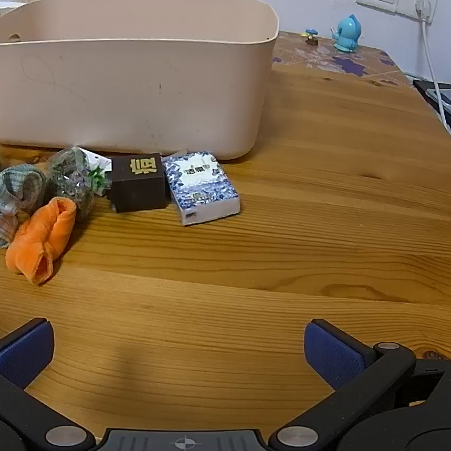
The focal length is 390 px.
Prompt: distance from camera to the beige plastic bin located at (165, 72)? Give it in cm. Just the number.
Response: 28.4

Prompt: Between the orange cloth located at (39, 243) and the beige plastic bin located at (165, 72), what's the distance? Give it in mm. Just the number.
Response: 157

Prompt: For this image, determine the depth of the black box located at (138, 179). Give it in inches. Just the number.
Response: 11.4

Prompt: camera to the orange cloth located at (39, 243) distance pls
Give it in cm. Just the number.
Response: 25.4

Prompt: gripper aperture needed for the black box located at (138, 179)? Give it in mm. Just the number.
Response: 42

